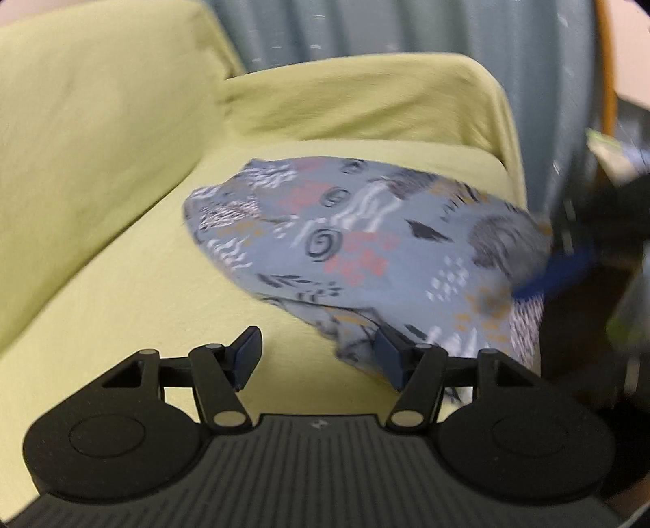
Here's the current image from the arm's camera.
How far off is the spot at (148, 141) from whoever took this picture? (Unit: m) 0.445 m.
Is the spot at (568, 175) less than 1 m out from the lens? Yes.
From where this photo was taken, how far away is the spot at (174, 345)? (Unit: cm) 22.2 cm.
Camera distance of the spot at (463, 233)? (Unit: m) 0.264 m.
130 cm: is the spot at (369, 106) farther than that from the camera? No.
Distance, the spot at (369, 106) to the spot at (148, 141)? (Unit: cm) 42.2 cm.
